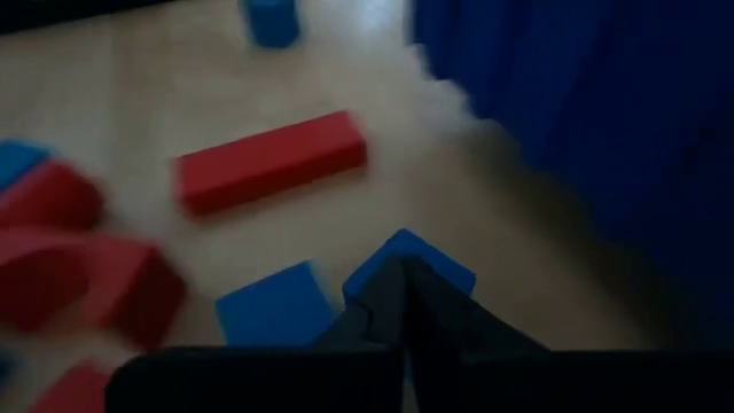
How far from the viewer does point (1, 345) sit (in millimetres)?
132

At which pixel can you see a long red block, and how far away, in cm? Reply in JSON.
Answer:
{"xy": [272, 162], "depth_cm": 16.3}

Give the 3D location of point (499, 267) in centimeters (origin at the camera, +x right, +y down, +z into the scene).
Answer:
(4.9, 2.3, 14.0)

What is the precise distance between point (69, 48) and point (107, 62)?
1.80 inches

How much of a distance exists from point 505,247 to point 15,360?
0.181m

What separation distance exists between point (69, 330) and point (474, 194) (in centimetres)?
16.5

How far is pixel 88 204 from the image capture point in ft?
0.505

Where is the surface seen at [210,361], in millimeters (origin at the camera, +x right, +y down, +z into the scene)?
(-15, 14, 35)

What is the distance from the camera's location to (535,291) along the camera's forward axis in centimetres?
13.3

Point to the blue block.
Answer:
(430, 258)

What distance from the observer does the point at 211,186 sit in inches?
6.16

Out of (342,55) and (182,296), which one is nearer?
(182,296)

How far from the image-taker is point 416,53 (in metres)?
0.241

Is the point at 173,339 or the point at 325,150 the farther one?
the point at 325,150

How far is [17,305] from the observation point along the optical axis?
4.95 inches

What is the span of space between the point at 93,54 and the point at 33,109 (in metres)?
0.064

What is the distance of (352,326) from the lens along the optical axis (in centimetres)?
6.5

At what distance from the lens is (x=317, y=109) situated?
20.8 cm

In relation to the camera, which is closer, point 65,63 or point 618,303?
point 618,303
